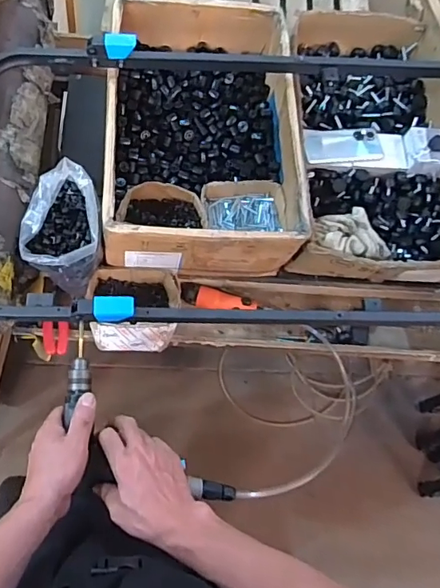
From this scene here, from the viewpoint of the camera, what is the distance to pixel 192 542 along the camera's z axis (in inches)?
21.34

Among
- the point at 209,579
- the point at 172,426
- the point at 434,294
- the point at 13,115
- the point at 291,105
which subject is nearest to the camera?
the point at 209,579

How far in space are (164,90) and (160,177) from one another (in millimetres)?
200

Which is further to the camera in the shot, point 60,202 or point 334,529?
point 334,529

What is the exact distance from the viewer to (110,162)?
2.611ft

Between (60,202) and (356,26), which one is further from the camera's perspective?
(356,26)

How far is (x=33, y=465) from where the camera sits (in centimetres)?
57.6

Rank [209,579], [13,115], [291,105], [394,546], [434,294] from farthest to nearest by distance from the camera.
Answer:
1. [394,546]
2. [434,294]
3. [291,105]
4. [13,115]
5. [209,579]

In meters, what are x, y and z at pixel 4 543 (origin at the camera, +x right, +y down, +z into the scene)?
(-0.227, 0.259, 0.499)

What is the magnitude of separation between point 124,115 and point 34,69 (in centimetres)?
20.2

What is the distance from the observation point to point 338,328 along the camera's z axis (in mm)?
1004

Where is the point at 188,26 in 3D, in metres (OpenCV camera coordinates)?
(-0.070, -0.567, 0.996)

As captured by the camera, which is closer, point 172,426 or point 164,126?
point 164,126

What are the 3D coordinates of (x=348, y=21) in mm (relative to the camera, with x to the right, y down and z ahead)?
(276, -604, 1091)

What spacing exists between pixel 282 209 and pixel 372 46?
0.50 metres

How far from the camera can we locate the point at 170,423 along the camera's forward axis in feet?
4.66

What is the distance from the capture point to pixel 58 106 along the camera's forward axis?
42.20 inches

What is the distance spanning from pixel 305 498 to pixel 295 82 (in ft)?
3.79

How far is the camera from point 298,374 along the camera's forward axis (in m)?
1.56

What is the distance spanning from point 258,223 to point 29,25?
58.0 cm

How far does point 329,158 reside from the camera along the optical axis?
3.302 ft

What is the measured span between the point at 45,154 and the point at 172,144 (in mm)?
292

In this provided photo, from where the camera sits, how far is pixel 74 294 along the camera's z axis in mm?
887
